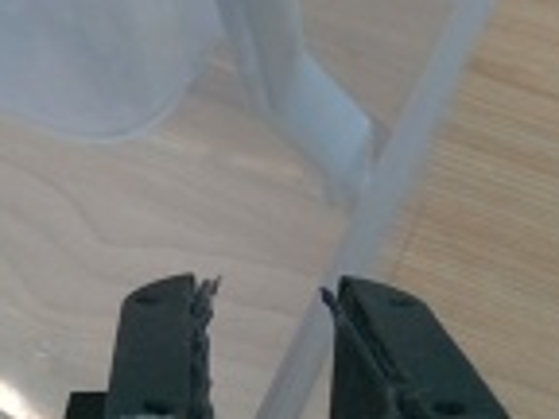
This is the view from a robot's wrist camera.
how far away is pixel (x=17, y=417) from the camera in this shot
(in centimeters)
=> 20.5 centimeters
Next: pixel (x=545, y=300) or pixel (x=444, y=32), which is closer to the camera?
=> pixel (x=545, y=300)
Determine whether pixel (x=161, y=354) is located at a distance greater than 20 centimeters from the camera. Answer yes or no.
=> no
